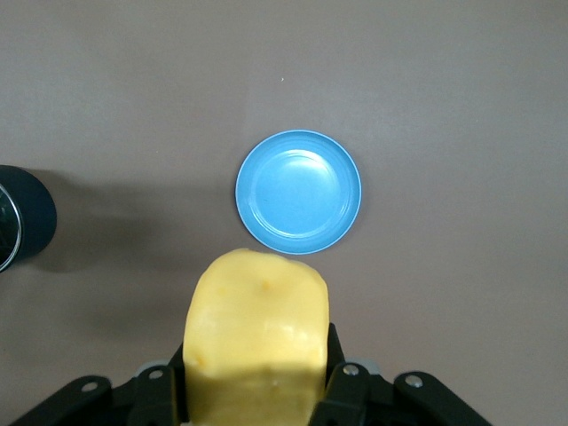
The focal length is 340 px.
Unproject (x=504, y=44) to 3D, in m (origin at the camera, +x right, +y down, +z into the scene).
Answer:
(0.334, -0.259, 0.520)

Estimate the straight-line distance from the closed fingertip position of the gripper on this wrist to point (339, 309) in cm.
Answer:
45.6

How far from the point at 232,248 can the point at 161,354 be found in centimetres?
23.7

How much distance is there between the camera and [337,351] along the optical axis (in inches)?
5.09

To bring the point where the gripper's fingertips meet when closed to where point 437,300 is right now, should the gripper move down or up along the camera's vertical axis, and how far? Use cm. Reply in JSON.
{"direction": "down", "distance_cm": 8.9}

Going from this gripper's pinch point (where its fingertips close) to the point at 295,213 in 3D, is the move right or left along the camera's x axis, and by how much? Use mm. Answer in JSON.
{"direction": "right", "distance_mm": 27}

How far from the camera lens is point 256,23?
517 mm

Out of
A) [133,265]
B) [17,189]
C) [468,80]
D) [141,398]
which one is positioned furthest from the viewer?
[133,265]

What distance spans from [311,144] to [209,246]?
23.8 centimetres

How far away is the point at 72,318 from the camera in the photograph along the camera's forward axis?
0.601 metres

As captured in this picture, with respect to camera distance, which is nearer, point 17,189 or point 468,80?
point 17,189

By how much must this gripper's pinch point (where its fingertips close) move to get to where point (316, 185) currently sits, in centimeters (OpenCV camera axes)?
(5.9, -10.7, 39.2)

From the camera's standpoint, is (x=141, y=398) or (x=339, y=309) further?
(x=339, y=309)

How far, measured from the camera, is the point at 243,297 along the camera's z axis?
0.395 feet

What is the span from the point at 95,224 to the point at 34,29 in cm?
31.0

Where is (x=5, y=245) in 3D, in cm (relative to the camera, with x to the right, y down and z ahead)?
(-44.6, 4.9, 54.1)

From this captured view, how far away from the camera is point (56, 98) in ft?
1.765

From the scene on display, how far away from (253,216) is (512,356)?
0.526 metres

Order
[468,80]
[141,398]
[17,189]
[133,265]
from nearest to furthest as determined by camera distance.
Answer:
[141,398]
[17,189]
[468,80]
[133,265]

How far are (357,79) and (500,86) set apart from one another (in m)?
0.224

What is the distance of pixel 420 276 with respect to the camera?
58.5 cm

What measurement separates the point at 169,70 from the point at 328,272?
0.413 metres

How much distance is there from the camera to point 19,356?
61.4cm

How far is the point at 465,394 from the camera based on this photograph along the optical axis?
0.624 meters

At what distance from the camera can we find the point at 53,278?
1.933 ft

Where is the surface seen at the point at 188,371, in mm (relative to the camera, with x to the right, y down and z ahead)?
(-34, 55, 119)

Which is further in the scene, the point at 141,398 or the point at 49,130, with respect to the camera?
the point at 49,130
